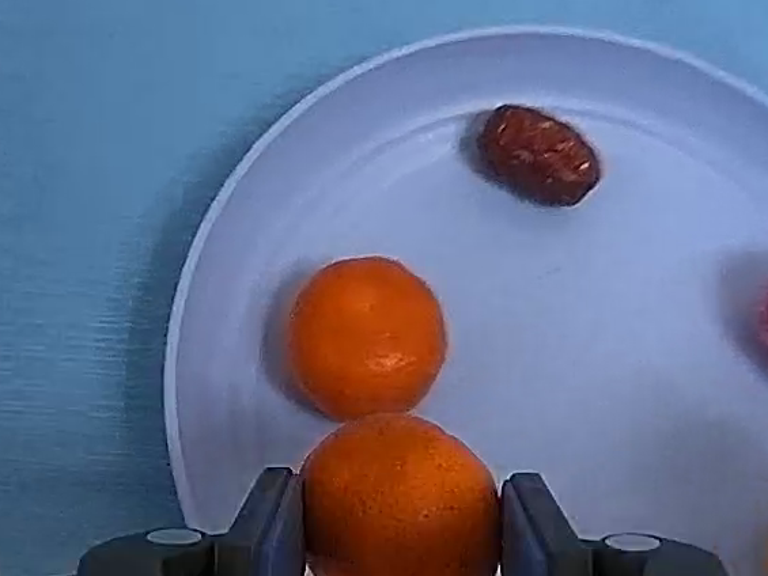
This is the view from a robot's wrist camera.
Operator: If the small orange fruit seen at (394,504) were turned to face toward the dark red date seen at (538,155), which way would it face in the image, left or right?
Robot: right
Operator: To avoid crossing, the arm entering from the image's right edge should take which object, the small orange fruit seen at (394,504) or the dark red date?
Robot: the dark red date
